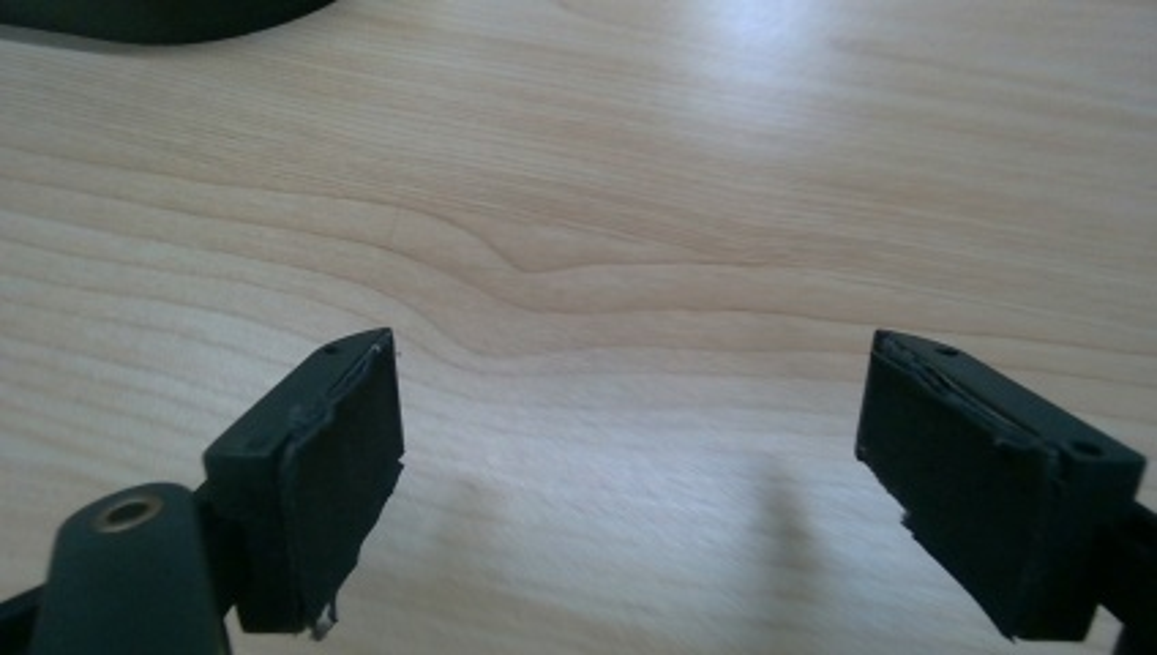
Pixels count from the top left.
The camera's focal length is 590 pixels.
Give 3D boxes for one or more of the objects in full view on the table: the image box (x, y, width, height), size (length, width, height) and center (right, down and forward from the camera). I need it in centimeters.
black plastic object: [857, 330, 289, 311], [4.9, 1.4, 4.9], [6.2, 2.4, 9.8] cm
black plastic object: [202, 330, 202, 303], [4.8, 1.4, 5.0], [-4.0, 2.5, 10.0] cm

